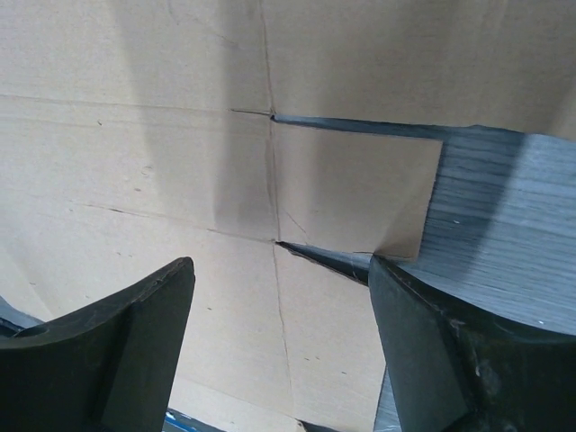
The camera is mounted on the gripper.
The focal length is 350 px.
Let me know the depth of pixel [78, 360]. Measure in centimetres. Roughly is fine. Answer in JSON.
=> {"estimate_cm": 7}
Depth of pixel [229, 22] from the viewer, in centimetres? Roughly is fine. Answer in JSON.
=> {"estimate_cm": 11}
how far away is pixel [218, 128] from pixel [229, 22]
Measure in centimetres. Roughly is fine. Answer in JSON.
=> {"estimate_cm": 4}
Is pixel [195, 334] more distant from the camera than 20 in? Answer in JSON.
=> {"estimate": false}
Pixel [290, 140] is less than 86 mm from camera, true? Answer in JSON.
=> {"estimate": false}
